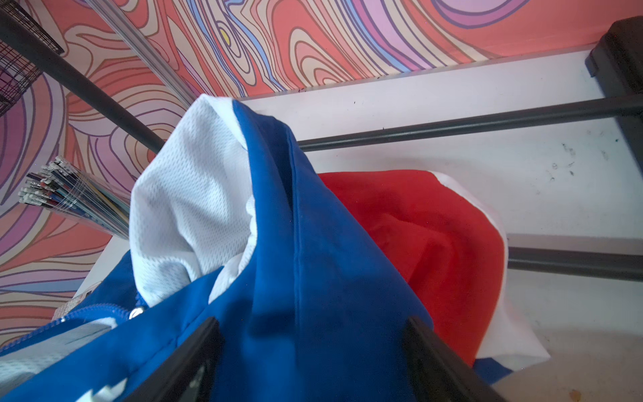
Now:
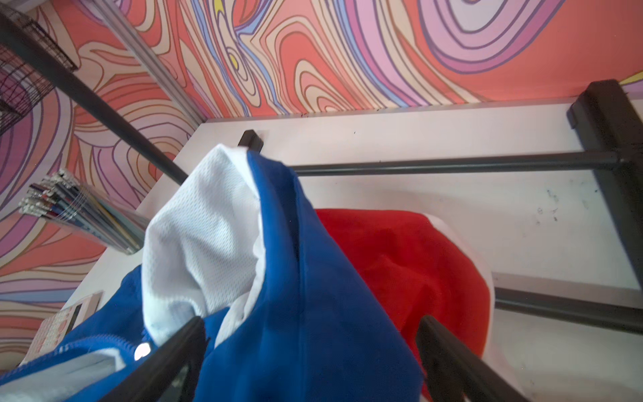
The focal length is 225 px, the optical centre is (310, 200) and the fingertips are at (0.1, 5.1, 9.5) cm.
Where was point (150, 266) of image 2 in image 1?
[137, 227]
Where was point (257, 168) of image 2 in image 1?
[244, 118]
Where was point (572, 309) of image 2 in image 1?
[590, 263]
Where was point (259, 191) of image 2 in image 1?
[247, 140]
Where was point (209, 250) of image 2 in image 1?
[202, 214]
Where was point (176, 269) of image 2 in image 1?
[167, 231]
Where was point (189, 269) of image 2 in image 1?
[181, 232]
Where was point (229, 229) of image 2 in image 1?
[222, 191]
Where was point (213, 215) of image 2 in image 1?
[203, 176]
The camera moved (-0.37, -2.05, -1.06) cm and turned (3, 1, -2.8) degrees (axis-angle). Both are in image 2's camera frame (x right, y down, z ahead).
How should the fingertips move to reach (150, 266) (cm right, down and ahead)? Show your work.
In image 1: (137, 227)
Lens distortion: small, but non-square pixels can throw off triangulation
Depth by eye ≈ 13.7 cm
Right of the camera ≈ -9.8 cm
Down from the camera ≈ 3.7 cm
Offset = (right, down, depth) - fingertips = (-9.8, 3.7, 13.7) - (0.1, 5.1, 9.5) = (-9.9, -1.4, 4.2) cm
Between the fingers? no
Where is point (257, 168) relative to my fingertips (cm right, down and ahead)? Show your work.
In image 1: (244, 118)
Lens distortion: small
With the camera's turn undone = (244, 118) rotated by (-3, -1, 2.8) degrees = (245, 128)
Shift in y = 128 - 168 = -40 px
Pixels from centre = 128 - 200 = -72 px
Depth = (focal length * move down - pixels from centre * move ahead) / shift = (225 * (-2.05) - (-72) * (-1.06)) / (-40) = (-461.25 - 76.32) / (-40) = -537.57 / (-40) = 13.4 cm
Right of the camera = (x - centre x) * depth / focal length = (257 - 310) * 13.4 / 225 = -3.2 cm
Down from the camera = (y - centre y) * depth / focal length = (168 - 200) * 13.4 / 225 = -1.9 cm
Offset = (right, down, depth) - fingertips = (-3.2, -1.9, 13.4) - (0.1, 5.1, 9.5) = (-3.3, -7.0, 3.9) cm
Between the fingers? no
